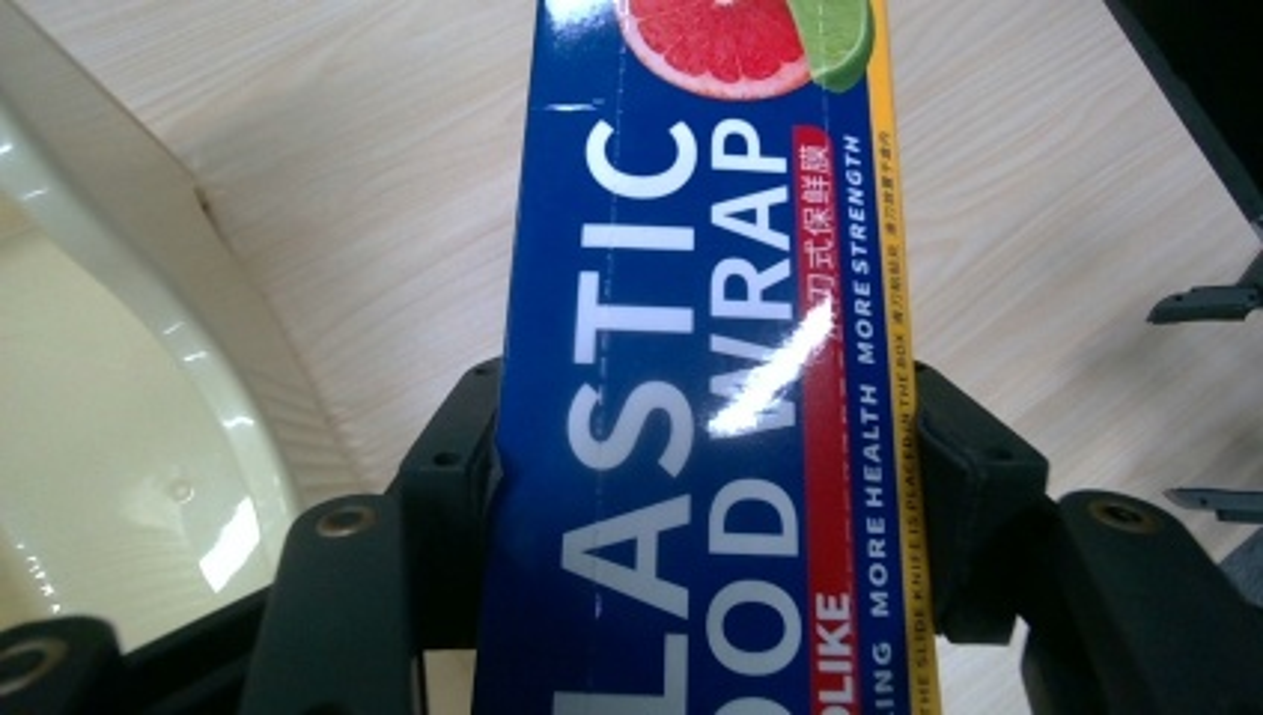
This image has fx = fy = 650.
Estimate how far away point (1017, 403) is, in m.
0.37
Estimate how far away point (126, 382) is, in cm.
29.3
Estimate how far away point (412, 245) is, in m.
0.32
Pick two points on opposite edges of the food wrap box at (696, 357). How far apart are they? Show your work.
Real size ≈ 5.3 cm
Opposite edges: (507, 357), (910, 357)
Apparent size = 910 − 507 = 403 px
